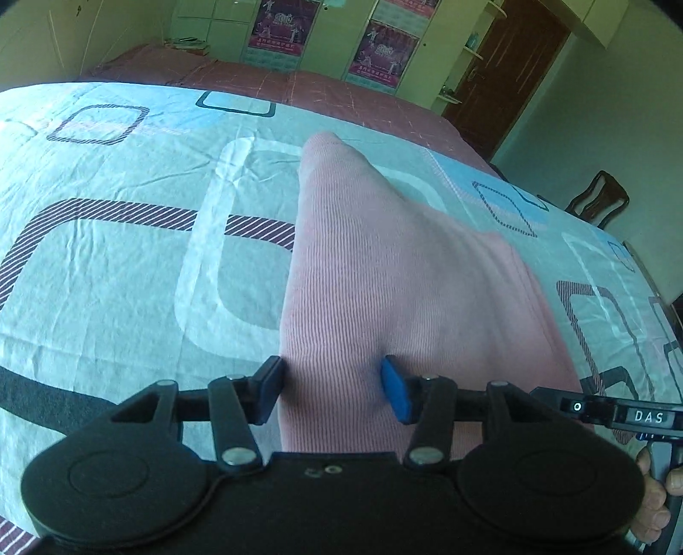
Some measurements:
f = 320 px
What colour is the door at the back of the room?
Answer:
The door at the back of the room is brown.
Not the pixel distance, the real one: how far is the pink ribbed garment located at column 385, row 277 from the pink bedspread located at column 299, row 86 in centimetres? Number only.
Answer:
140.2
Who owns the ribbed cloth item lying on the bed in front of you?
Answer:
I can't tell who owns it from this photo.
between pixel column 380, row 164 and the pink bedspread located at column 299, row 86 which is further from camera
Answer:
pink bedspread located at column 299, row 86
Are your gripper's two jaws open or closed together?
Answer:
My gripper's jaws are open, with a gap between them.
